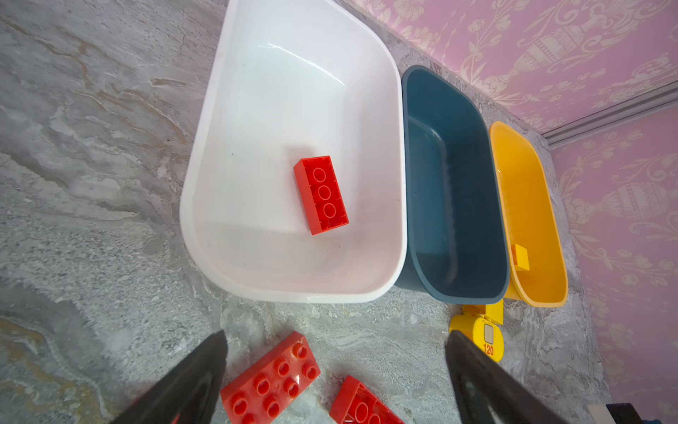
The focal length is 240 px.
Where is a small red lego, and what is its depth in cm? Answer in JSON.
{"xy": [267, 387], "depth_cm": 16.3}
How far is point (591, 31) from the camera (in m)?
0.409
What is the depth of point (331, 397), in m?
0.206
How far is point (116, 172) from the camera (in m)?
0.164
